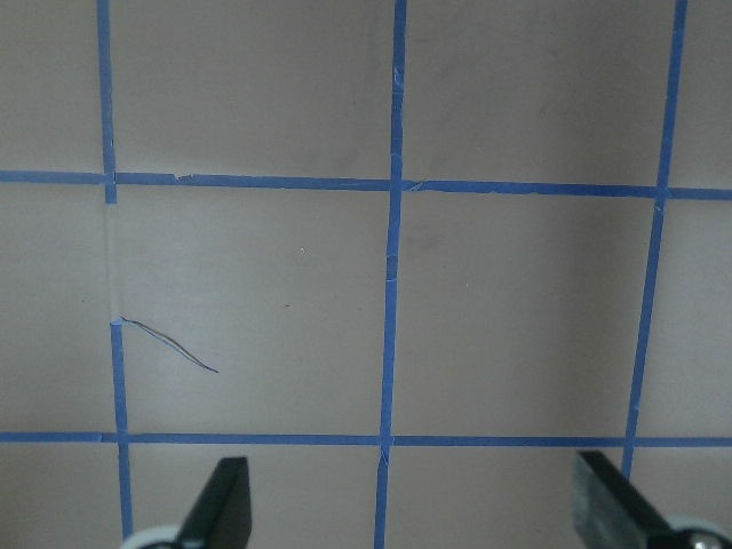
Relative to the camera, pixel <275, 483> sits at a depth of 512 mm.
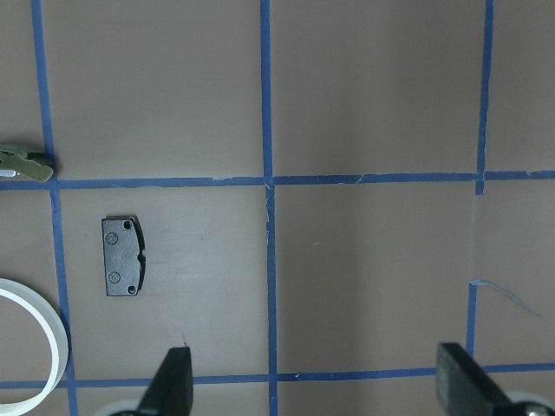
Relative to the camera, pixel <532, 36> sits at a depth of 443 mm.
